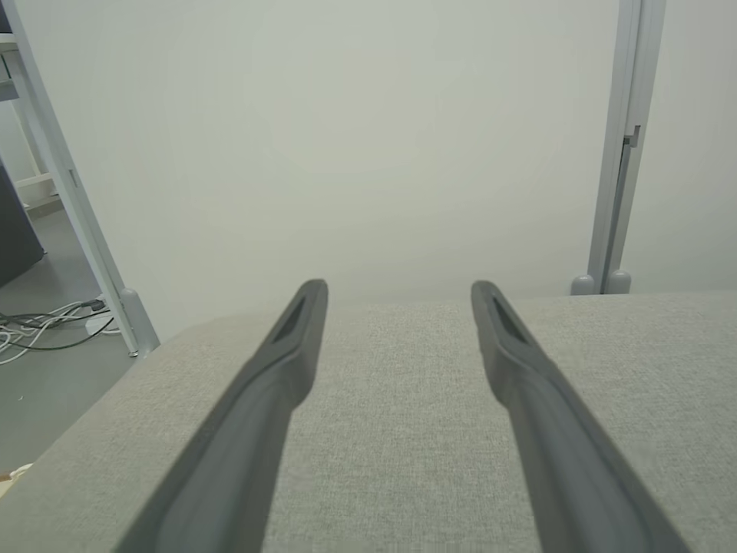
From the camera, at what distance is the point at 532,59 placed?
1.740 ft

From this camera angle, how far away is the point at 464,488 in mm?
224

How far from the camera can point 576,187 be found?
601mm

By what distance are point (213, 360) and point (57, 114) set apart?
656 mm

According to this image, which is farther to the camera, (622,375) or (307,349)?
(622,375)

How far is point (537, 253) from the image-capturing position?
66.6 cm

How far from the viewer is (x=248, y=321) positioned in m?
0.494

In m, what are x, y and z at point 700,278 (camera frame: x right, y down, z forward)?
(0.629, 0.005, 0.636)

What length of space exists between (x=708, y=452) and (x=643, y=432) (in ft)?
0.119

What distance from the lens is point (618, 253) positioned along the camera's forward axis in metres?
0.647

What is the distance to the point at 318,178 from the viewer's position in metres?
0.686

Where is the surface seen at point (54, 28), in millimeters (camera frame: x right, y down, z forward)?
(-533, -422, 655)

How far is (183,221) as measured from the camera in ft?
2.574

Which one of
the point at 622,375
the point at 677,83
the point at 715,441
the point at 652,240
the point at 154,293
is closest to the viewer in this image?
the point at 715,441

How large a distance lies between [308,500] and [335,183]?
1.773 feet

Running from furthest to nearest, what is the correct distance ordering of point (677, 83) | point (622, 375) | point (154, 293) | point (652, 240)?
point (154, 293)
point (652, 240)
point (677, 83)
point (622, 375)

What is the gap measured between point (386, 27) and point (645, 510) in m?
0.651

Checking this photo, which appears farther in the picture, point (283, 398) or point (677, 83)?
point (677, 83)

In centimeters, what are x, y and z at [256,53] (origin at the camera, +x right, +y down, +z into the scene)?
(-17.9, -35.9, 61.0)

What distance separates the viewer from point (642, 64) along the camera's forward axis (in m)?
0.507

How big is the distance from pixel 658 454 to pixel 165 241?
86.5 centimetres

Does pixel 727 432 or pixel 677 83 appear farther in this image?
pixel 677 83

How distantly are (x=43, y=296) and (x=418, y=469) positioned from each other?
5.980ft
